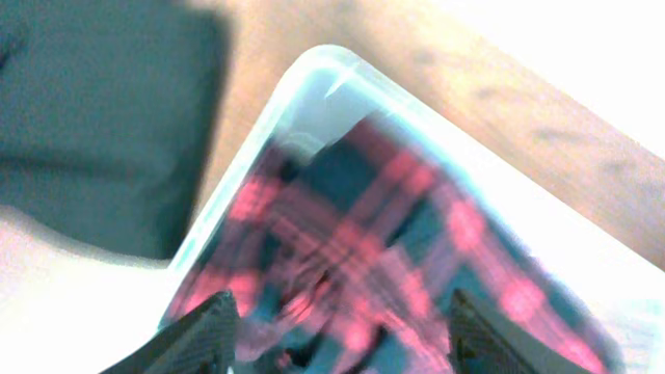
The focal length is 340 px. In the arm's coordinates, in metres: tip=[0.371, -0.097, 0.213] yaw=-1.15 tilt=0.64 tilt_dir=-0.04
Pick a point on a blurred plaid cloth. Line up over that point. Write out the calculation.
Blurred plaid cloth: at (416, 239)
Going straight down, the gripper lands at: (274, 263)
Offset right in the picture ≈ 0.090 m
Offset up in the picture ≈ 0.015 m
Picture right, in the arm's axes = (cos(yaw), sin(yaw)) = (cos(-1.15), sin(-1.15)) = (0.408, -0.913)
Picture up, in the arm's axes = (-sin(yaw), cos(yaw)) = (0.913, 0.408)
Move = offset right * picture right + offset up * picture up = 0.090 * (0.408, -0.913) + 0.015 * (0.913, 0.408) = (0.050, -0.076) m
Goal = tip + move = (0.371, -0.097) + (0.050, -0.076) = (0.421, -0.173) m
Length of the move = sqrt(0.050^2 + (-0.076)^2) = 0.091 m
Lined up to begin with (within 0.02 m)? 0.091 >= 0.02, so no
